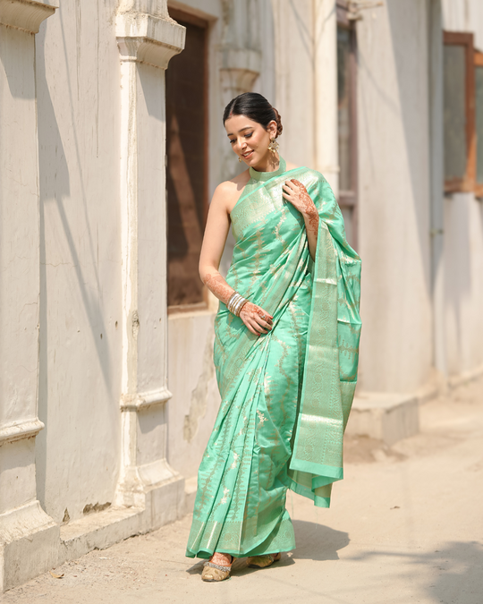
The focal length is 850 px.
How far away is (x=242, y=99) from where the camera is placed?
3494 mm

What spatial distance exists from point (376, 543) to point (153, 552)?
1.04 m

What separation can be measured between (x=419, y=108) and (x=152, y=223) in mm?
5306

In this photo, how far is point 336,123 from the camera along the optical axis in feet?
21.6

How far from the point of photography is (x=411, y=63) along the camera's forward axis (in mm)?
8578

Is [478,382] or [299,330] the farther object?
[478,382]

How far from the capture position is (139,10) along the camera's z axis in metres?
4.09

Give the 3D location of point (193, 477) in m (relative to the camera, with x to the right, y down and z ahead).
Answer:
(-0.29, 1.05, 5.09)

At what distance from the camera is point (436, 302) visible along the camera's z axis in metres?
9.20

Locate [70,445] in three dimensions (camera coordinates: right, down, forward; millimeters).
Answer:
(-767, 641, 3793)

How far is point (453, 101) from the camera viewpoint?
998cm

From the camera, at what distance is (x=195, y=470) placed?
5.12 m

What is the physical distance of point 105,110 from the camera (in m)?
4.00

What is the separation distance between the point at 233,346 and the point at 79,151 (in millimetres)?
1135

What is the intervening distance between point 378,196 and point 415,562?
4.81 meters

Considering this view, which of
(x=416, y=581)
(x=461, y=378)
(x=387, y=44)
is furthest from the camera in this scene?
(x=461, y=378)

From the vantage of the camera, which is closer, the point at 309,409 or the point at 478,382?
the point at 309,409

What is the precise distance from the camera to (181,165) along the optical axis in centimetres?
515

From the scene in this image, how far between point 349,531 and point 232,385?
1197mm

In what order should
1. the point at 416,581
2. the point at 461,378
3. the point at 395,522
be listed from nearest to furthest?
the point at 416,581 < the point at 395,522 < the point at 461,378

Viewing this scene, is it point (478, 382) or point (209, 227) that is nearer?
point (209, 227)

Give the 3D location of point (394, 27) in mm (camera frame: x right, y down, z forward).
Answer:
(1482, -2653, 8180)

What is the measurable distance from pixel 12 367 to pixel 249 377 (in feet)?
3.13
